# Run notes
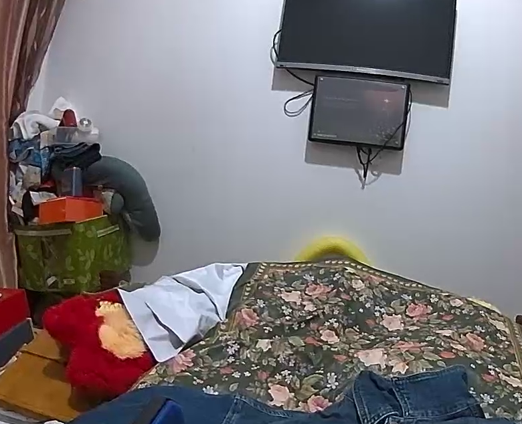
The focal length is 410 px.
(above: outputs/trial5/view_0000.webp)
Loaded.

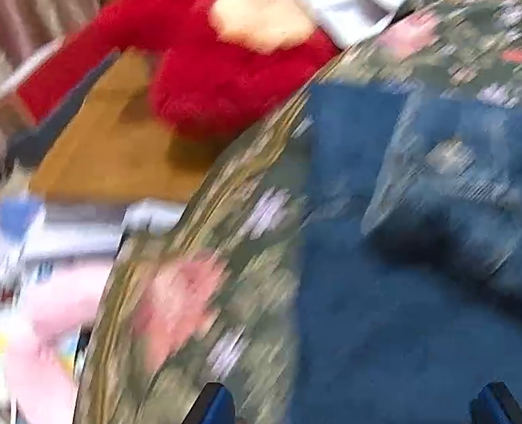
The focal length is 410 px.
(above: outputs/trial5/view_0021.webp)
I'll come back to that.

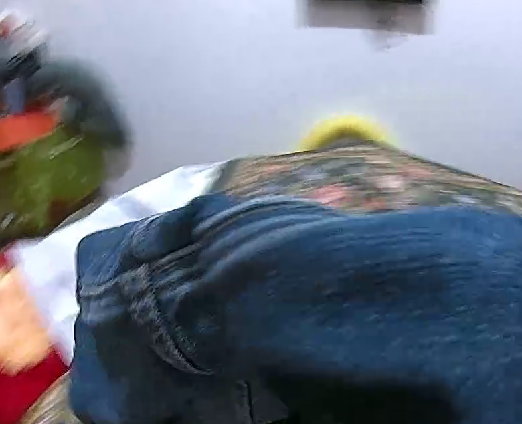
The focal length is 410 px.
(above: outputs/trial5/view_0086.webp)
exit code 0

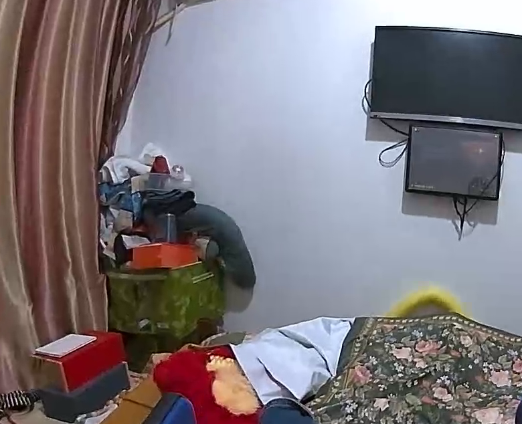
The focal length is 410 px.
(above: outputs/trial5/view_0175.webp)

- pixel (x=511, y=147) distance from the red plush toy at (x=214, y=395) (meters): 1.55
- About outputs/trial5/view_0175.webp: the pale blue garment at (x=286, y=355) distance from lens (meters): 0.91
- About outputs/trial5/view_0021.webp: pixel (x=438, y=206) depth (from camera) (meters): 0.13
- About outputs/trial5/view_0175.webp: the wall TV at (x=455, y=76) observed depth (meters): 1.56
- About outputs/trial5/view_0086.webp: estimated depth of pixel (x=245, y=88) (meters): 1.46
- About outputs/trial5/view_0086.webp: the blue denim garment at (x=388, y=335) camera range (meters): 0.06
